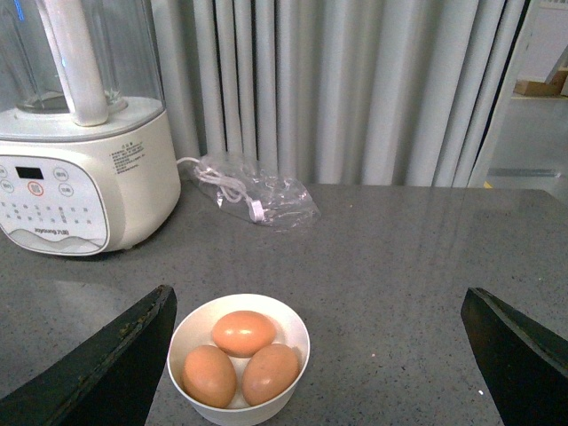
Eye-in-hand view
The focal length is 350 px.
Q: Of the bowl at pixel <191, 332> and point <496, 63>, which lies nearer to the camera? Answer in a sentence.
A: Between the bowl at pixel <191, 332> and point <496, 63>, the one more in the foreground is the bowl at pixel <191, 332>.
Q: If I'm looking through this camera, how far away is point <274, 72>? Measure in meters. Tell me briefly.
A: From the lens, point <274, 72> is about 0.569 meters away.
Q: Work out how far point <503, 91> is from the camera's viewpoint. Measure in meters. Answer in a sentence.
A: In this image, the depth of point <503, 91> is roughly 0.579 meters.
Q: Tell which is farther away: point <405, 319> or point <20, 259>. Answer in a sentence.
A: Ranking point <405, 319> and point <20, 259> by depth, the farther comes out as point <20, 259>.
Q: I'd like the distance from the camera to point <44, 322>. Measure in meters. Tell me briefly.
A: The camera sees point <44, 322> at a depth of 0.376 meters.
